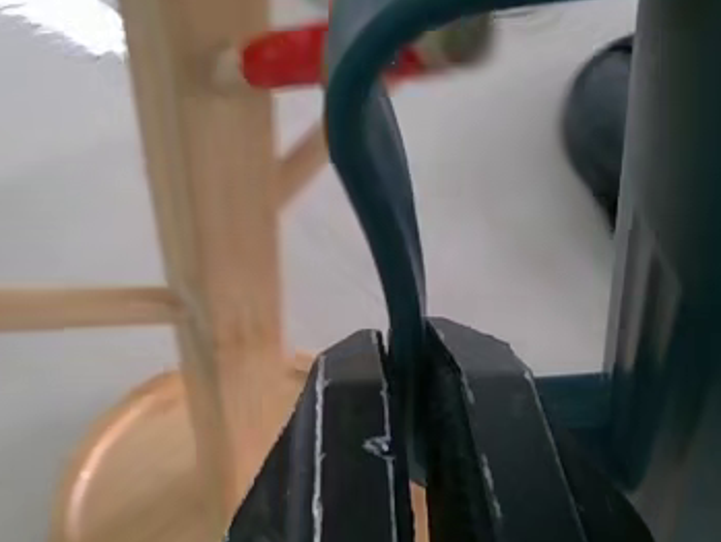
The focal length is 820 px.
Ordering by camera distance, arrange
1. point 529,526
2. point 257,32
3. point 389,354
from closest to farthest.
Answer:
point 529,526, point 389,354, point 257,32

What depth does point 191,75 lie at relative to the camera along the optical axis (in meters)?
0.146

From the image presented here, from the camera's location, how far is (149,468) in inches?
10.47

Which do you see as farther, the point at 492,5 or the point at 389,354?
the point at 389,354

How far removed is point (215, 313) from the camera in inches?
7.27

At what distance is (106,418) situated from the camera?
275 millimetres

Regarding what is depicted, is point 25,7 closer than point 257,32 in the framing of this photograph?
No

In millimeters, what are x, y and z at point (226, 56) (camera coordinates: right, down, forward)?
(-24, -39, 145)

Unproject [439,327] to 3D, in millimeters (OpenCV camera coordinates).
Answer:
(8, 6, 90)

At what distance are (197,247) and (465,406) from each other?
0.106 meters

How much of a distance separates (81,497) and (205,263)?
124mm

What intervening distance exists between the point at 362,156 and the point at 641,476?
0.055m

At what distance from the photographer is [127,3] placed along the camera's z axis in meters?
0.141

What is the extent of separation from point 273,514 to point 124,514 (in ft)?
0.682

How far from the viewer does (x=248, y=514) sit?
0.068 meters

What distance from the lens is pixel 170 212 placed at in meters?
0.167

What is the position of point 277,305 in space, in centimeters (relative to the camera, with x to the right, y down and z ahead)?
(-2.0, 0.8, 19.7)

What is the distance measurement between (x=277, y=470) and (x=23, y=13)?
531 mm

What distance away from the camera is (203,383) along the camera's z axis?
206mm

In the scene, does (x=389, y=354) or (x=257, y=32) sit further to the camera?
(x=257, y=32)

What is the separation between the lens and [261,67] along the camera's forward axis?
0.131 meters

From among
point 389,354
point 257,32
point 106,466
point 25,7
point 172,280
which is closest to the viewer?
point 389,354

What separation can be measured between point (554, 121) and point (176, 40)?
0.327m
